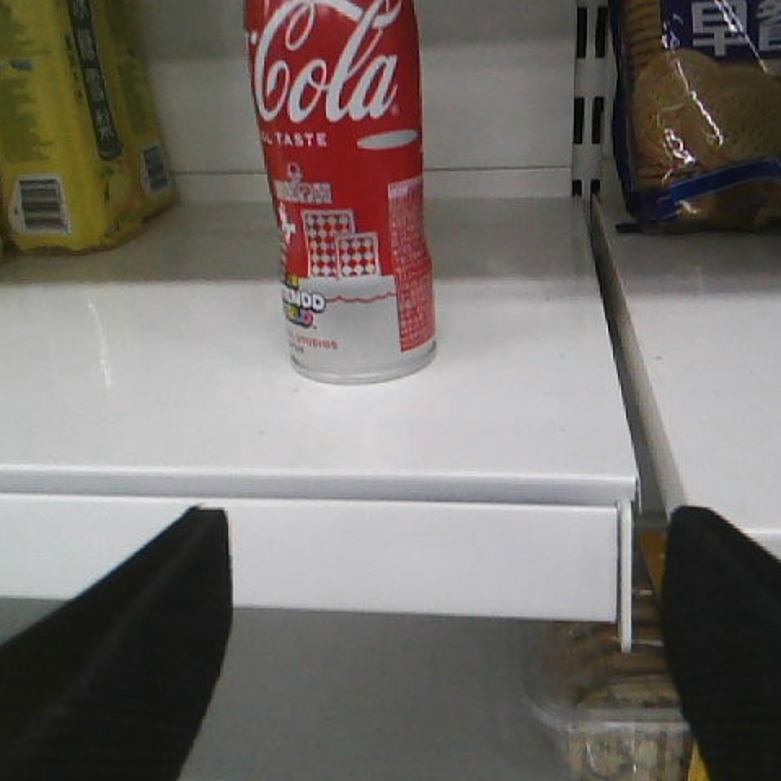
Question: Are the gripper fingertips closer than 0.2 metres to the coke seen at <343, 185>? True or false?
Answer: True.

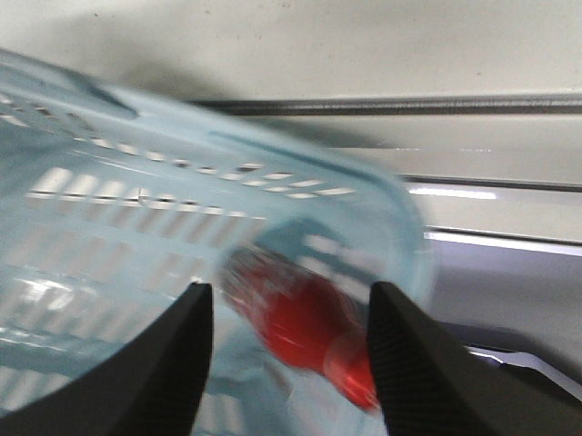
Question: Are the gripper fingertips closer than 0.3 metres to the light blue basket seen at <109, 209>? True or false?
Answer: True.

